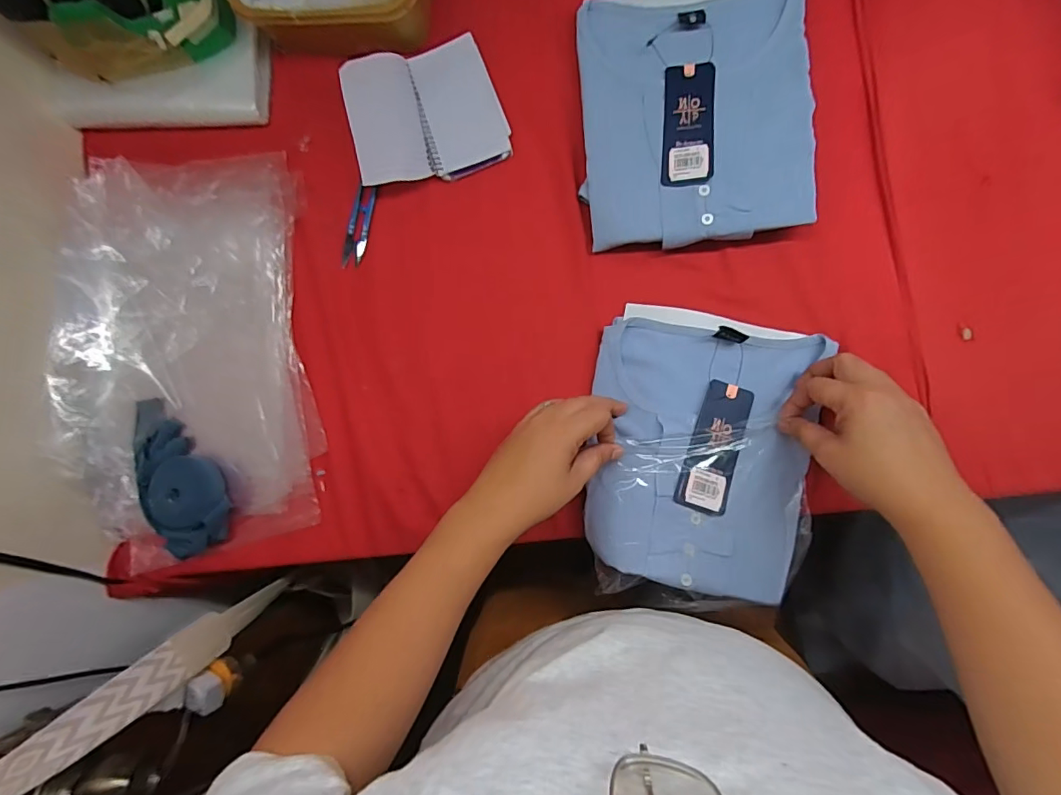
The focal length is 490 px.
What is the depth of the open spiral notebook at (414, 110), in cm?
51.6
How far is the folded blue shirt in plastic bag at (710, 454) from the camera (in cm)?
46.2
